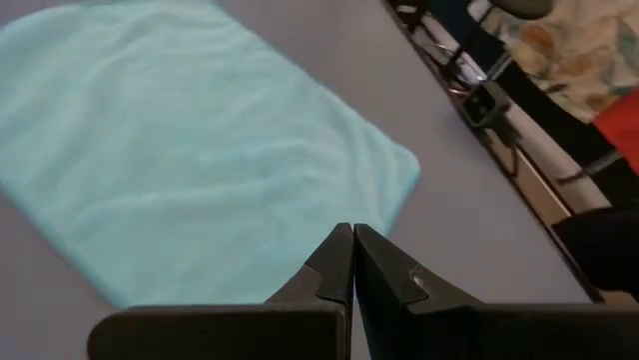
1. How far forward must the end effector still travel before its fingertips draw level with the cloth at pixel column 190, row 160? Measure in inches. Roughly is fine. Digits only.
6
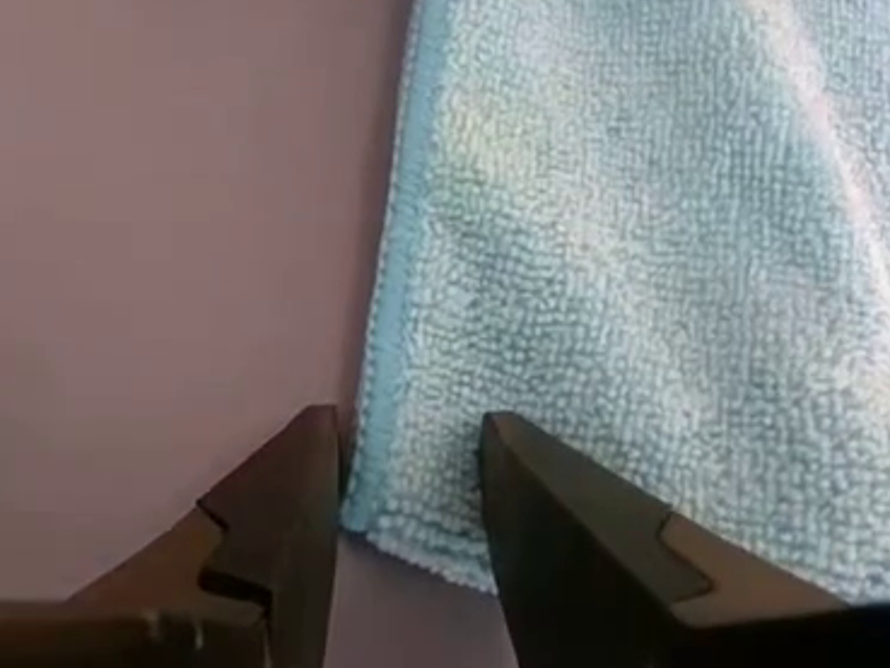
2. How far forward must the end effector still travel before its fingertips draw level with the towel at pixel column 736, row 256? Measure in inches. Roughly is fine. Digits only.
1
